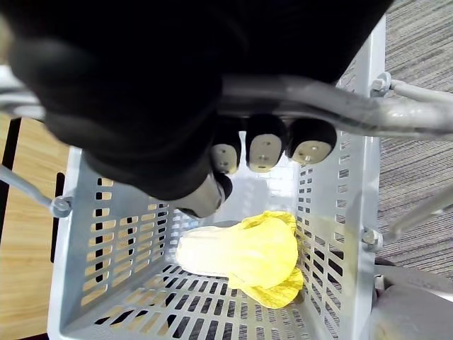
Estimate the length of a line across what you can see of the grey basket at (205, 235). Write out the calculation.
Actual size ≈ 26.4 cm
Edges: (58, 235), (361, 235)
Apparent size = 361 - 58 = 303 px
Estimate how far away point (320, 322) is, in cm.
22.0
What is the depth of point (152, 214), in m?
0.33
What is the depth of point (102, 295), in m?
0.24
